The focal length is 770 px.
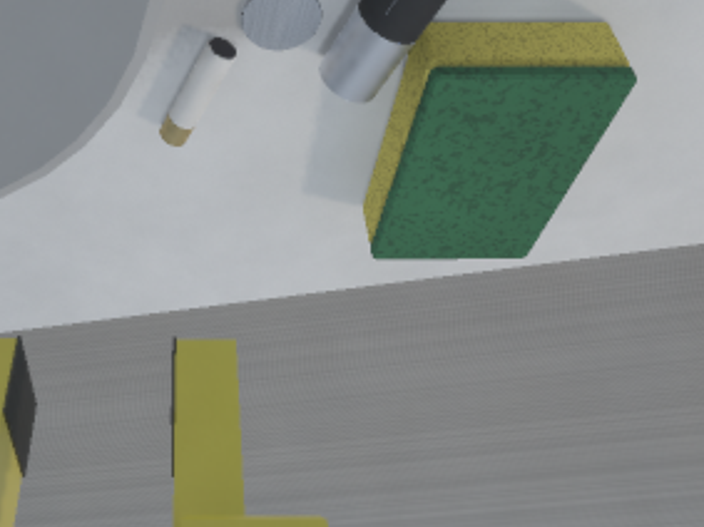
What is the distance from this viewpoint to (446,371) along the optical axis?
1.923ft

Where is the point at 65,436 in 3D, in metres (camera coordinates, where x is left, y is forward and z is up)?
(0.217, 0.564, -0.131)

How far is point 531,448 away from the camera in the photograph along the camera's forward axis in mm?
554

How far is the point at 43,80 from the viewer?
7.71 inches

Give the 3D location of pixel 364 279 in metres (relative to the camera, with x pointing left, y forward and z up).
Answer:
(-0.004, 0.379, -0.007)

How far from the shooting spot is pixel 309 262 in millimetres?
360

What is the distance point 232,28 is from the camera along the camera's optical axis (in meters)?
0.243

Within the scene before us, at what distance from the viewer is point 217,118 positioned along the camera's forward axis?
27.5 cm

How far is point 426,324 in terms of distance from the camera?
1.994ft

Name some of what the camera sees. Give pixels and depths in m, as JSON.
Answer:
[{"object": "battery", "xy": [197, 90], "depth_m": 0.249}, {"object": "coin", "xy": [282, 16], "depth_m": 0.240}, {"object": "sponge", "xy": [491, 135], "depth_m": 0.264}]

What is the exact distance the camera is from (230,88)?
0.865 ft
